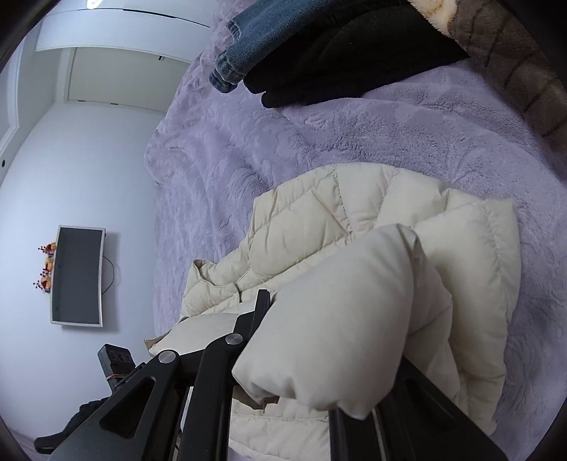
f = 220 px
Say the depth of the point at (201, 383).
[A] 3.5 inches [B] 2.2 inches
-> B
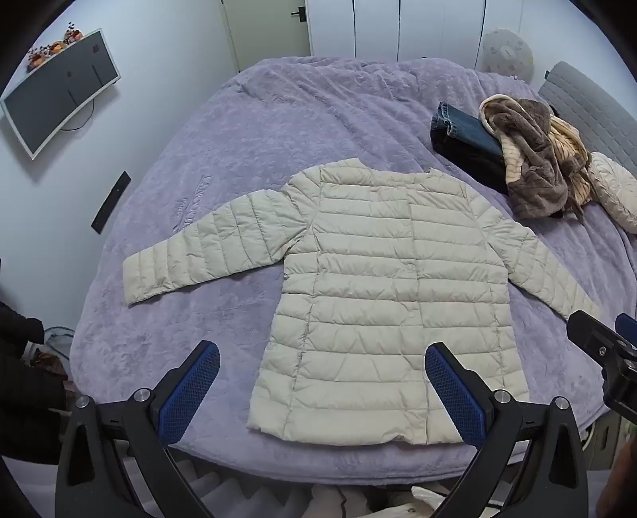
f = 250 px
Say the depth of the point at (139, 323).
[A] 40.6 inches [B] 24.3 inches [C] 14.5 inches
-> C
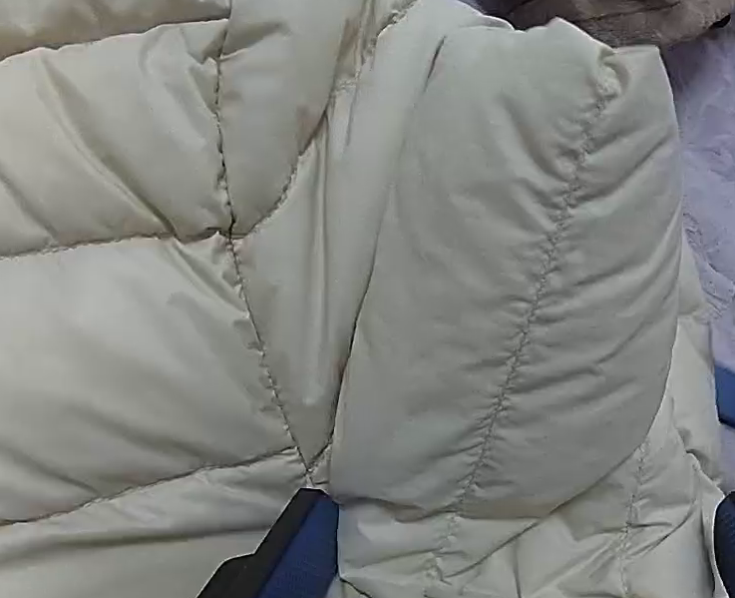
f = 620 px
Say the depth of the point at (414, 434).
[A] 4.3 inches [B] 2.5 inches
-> A
